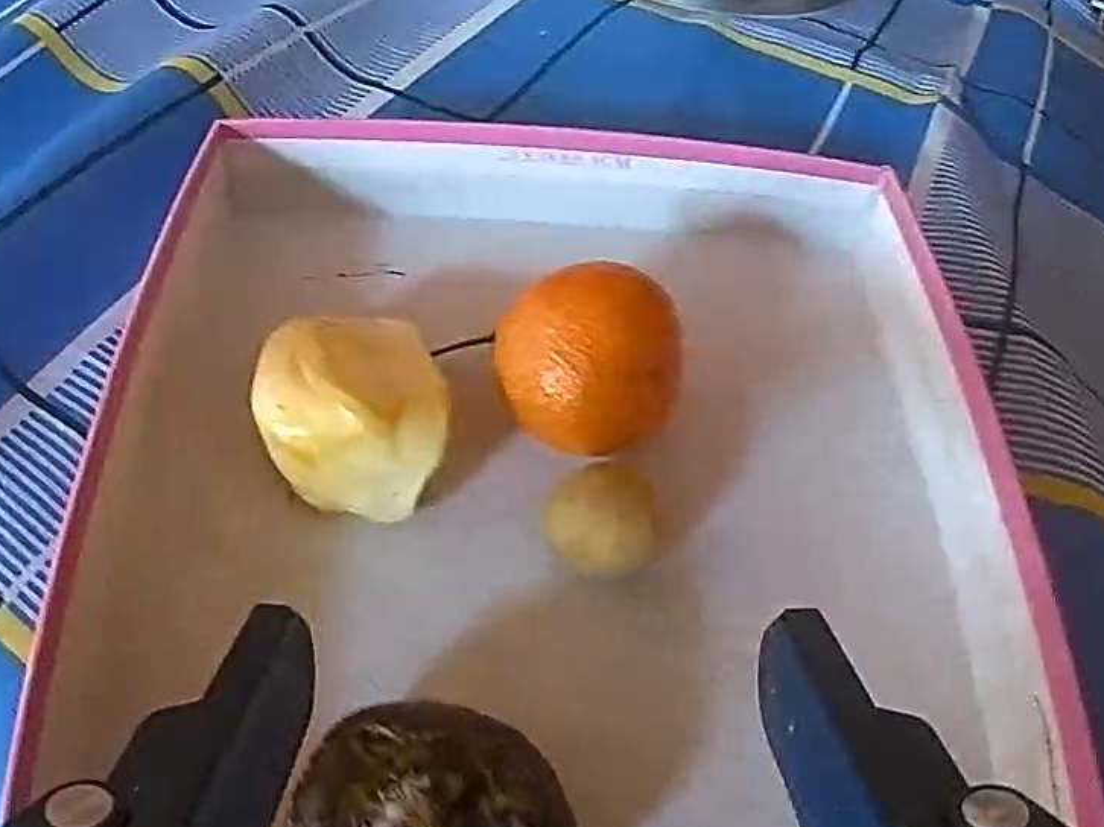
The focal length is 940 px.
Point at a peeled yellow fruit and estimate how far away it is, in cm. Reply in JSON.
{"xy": [350, 397], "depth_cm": 17.7}
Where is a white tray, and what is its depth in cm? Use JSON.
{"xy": [831, 459], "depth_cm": 21.4}
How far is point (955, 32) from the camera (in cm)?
37.9
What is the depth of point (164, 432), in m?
0.193
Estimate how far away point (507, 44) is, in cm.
32.3
